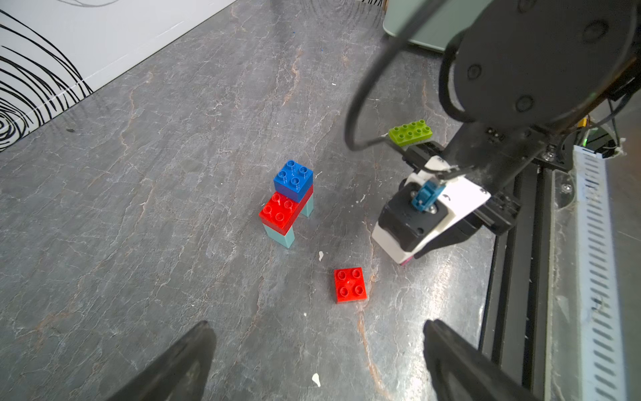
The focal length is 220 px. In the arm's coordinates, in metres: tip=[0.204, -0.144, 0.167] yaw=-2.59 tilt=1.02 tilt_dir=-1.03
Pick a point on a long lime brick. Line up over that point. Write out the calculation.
Long lime brick: pixel (411, 131)
Spot straight below the gripper: (317, 340)
Offset right in the picture: about 0.154 m
Offset up in the picture: about 0.276 m
Picture right, in the arm's axes = (cos(yaw), sin(yaw)) = (cos(-2.59), sin(-2.59)) = (-0.852, -0.524)
Picture up, in the arm's axes = (-sin(yaw), cos(yaw)) = (0.524, -0.852)
Move = offset right * picture right + offset up * picture up = 0.154 * (-0.852, -0.524) + 0.276 * (0.524, -0.852) = (0.013, -0.316) m
Target = tip + move = (0.204, -0.144) + (0.013, -0.316) = (0.217, -0.460) m
Length of the move = sqrt(0.013^2 + (-0.316)^2) = 0.316 m
Lined up before the move (within 0.02 m)? 0.316 >= 0.02, so no
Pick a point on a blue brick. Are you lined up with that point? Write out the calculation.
Blue brick: pixel (292, 179)
Spot straight below the gripper: (317, 340)
Offset right in the picture: about -0.025 m
Offset up in the picture: about 0.134 m
Picture right, in the arm's axes = (cos(yaw), sin(yaw)) = (cos(-2.59), sin(-2.59)) = (-0.852, -0.524)
Picture up, in the arm's axes = (-sin(yaw), cos(yaw)) = (0.524, -0.852)
Move = offset right * picture right + offset up * picture up = -0.025 * (-0.852, -0.524) + 0.134 * (0.524, -0.852) = (0.092, -0.101) m
Target = tip + move = (0.204, -0.144) + (0.092, -0.101) = (0.296, -0.245) m
Length of the move = sqrt(0.092^2 + (-0.101)^2) = 0.137 m
Lined up (within 0.02 m)? 0.137 >= 0.02, so no
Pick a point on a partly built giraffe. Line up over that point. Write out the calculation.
Partly built giraffe: pixel (286, 204)
Spot straight below the gripper: (317, 340)
Offset right in the picture: about -0.034 m
Offset up in the picture: about 0.117 m
Picture right, in the arm's axes = (cos(yaw), sin(yaw)) = (cos(-2.59), sin(-2.59)) = (-0.852, -0.524)
Picture up, in the arm's axes = (-sin(yaw), cos(yaw)) = (0.524, -0.852)
Move = offset right * picture right + offset up * picture up = -0.034 * (-0.852, -0.524) + 0.117 * (0.524, -0.852) = (0.090, -0.082) m
Target = tip + move = (0.204, -0.144) + (0.090, -0.082) = (0.294, -0.226) m
Length of the move = sqrt(0.090^2 + (-0.082)^2) = 0.122 m
Lined up before the move (within 0.02 m)? 0.122 >= 0.02, so no
